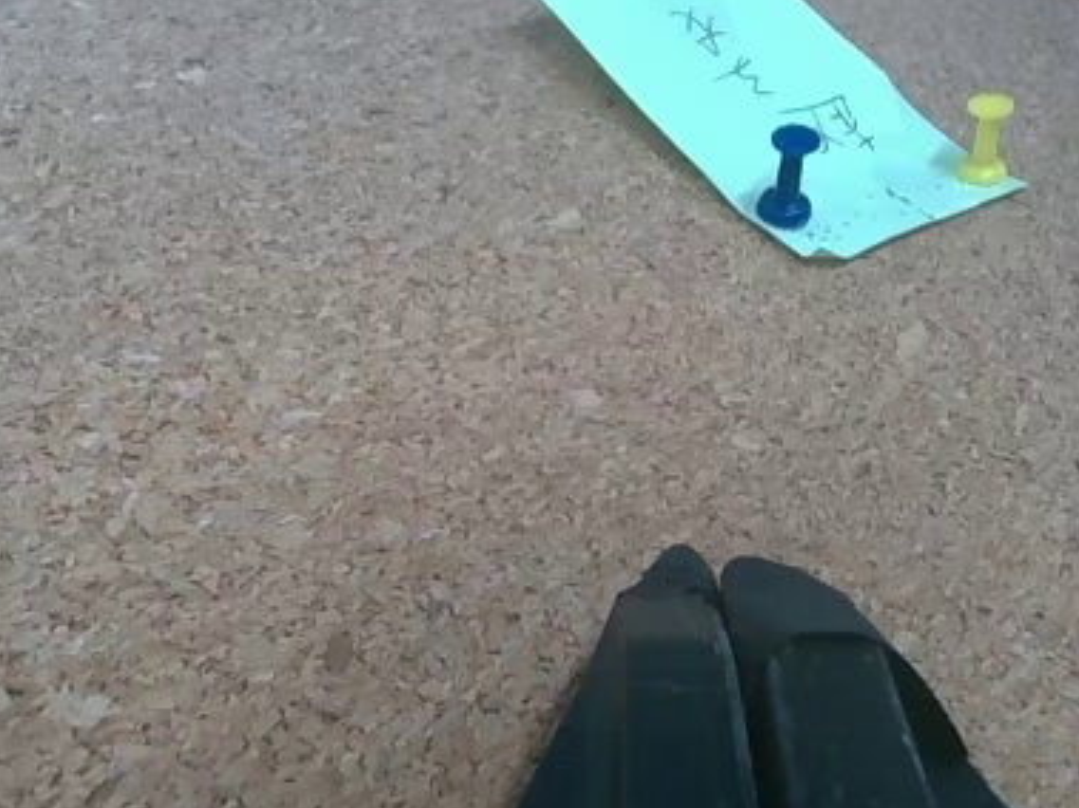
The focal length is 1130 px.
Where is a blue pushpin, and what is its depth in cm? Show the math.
Pixel: (792, 177)
Opposite edges: (781, 229), (794, 124)
Size in the image = sqrt((794 - 781)^2 + (229 - 124)^2) = 106 px
Real size: about 1.4 cm
Depth = focal length * real size / size in the image = 1130 * 1.4 / 106 = 14.9 cm
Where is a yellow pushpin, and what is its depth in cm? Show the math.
Pixel: (992, 135)
Opposite edges: (983, 184), (987, 93)
Size in the image = sqrt((987 - 983)^2 + (184 - 93)^2) = 91 px
Real size: about 1.4 cm
Depth = focal length * real size / size in the image = 1130 * 1.4 / 91 = 17.4 cm
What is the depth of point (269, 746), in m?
0.095
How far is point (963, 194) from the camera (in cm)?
17.4
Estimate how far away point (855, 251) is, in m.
0.157
